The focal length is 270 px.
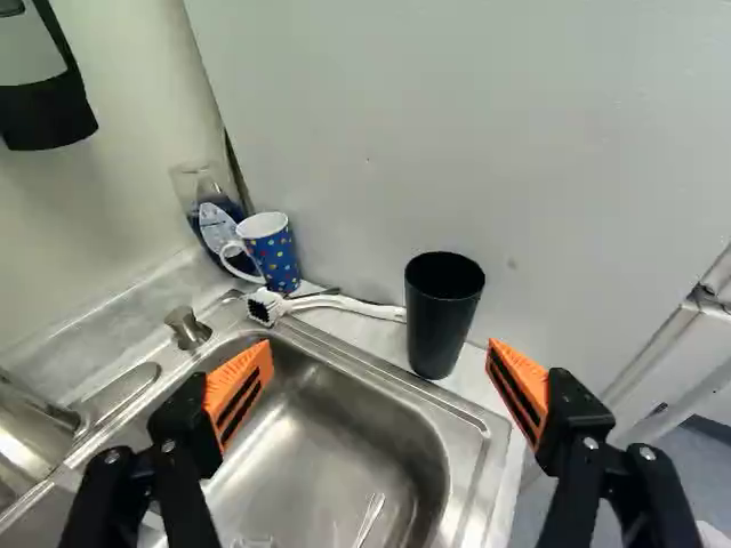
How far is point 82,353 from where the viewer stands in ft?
1.336

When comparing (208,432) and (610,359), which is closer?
(208,432)

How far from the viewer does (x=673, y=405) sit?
32.3 centimetres

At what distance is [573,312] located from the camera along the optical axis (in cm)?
31.7

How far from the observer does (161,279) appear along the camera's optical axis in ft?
1.569

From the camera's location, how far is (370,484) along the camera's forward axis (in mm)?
471

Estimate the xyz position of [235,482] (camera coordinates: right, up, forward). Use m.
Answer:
(-0.248, -0.352, 0.480)

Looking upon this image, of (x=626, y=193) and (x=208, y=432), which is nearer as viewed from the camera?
(x=208, y=432)

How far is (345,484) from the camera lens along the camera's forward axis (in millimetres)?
477

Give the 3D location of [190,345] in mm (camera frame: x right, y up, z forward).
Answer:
(-311, -102, 456)

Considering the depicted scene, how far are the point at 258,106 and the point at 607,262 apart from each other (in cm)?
47.9

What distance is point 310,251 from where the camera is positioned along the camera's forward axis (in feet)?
1.728

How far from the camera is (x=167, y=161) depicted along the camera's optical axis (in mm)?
446

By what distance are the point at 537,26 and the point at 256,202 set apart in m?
0.485

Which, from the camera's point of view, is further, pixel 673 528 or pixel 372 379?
pixel 372 379

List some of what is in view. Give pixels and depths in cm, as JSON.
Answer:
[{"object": "dotted mug", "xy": [276, 256], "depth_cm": 48.1}, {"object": "black tumbler", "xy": [443, 313], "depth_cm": 28.9}, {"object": "sink", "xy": [343, 393], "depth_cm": 45.2}]

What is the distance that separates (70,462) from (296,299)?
35.4 centimetres

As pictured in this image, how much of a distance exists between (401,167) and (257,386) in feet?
0.916
